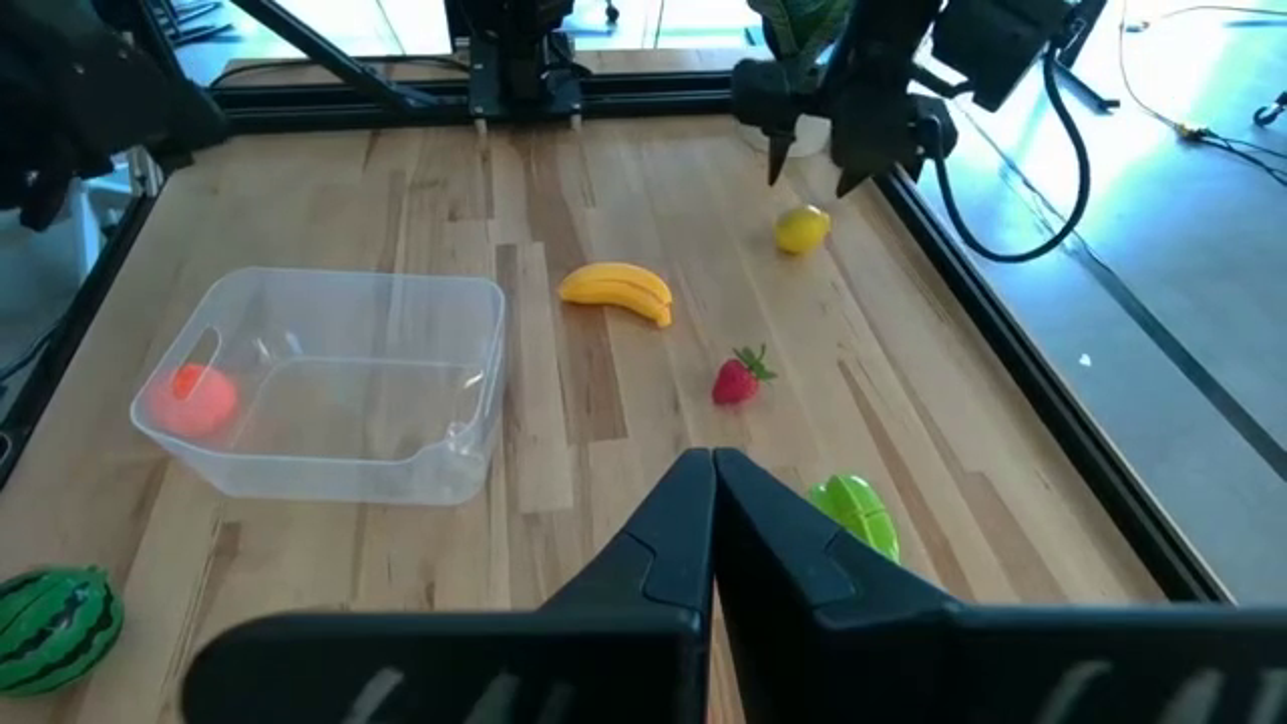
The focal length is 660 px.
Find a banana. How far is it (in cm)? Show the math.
Pixel: (614, 292)
Endpoints: (565, 283), (668, 311)
Size in the image = sqrt((668 - 565)**2 + (311 - 283)**2) = 107 px
Physical size ~ 8.8 cm
Distance = focal length * physical size / size in the image = 660 * 8.8 / 107 = 54.3 cm
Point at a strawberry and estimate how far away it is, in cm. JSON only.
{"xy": [739, 379], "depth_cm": 48.4}
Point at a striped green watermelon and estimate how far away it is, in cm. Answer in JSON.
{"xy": [61, 606], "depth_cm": 31.6}
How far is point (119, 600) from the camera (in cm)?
34.5
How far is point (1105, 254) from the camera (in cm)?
213.9
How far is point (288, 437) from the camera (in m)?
0.447
